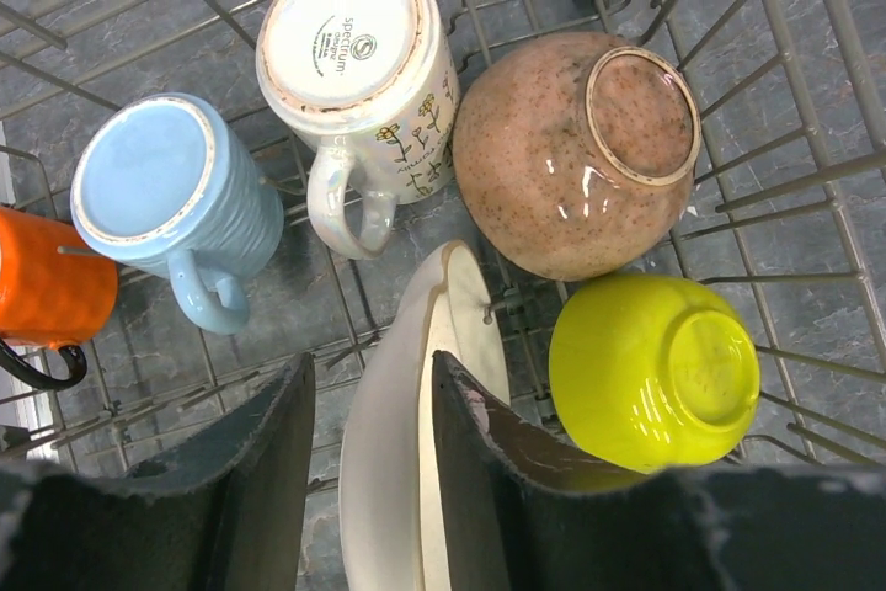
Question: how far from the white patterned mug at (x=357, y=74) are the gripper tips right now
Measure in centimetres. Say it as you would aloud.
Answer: fourteen centimetres

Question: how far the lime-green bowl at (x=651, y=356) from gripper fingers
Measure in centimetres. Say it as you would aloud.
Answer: sixteen centimetres

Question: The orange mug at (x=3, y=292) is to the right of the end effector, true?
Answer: no

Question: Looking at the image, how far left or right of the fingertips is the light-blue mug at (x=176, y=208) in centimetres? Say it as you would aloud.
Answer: left ten centimetres

